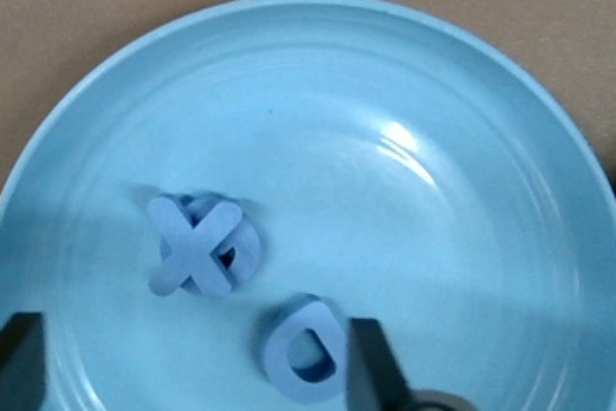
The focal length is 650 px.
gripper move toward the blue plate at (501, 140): 0.092 m to the right / 0.050 m up / 0.042 m forward
